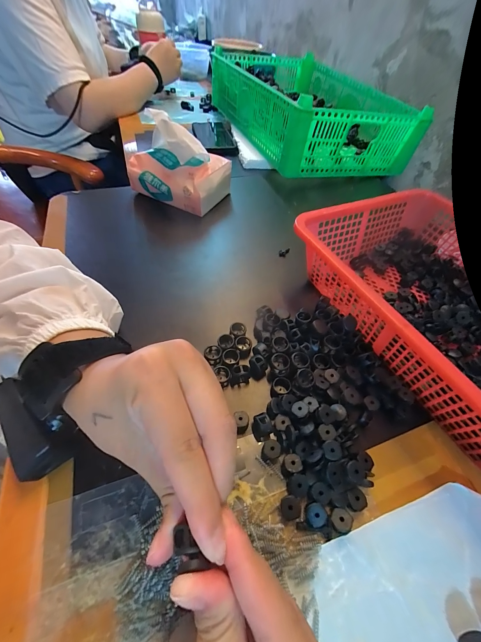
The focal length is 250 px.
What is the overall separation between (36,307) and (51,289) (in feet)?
0.09

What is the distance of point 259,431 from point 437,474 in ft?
0.47

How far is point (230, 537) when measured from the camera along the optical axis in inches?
4.40

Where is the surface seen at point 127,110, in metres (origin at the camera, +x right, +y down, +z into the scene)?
(-0.275, -0.513, 0.619)

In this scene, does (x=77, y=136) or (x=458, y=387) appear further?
(x=77, y=136)

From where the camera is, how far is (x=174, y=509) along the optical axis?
0.12 m

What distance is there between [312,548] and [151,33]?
4.283 feet

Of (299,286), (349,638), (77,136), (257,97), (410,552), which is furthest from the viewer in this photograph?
(77,136)

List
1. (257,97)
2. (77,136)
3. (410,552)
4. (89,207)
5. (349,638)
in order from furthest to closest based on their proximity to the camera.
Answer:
(77,136) → (257,97) → (89,207) → (410,552) → (349,638)

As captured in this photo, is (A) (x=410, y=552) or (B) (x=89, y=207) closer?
(A) (x=410, y=552)

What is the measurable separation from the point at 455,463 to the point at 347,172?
505mm

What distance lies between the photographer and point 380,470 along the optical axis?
198 millimetres

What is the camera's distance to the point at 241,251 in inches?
14.15

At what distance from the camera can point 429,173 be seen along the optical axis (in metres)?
0.53

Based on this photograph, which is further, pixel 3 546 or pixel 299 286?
pixel 299 286

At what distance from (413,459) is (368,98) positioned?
0.72 metres

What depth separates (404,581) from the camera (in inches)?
6.28

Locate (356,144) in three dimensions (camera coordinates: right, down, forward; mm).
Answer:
(258, -393, 568)

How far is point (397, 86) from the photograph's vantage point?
57.0 centimetres

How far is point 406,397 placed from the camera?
21.8cm

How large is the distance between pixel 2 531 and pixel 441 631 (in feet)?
0.89

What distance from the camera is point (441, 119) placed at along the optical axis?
19.48 inches

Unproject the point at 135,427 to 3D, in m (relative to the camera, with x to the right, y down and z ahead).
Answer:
(-0.052, 0.053, 0.127)
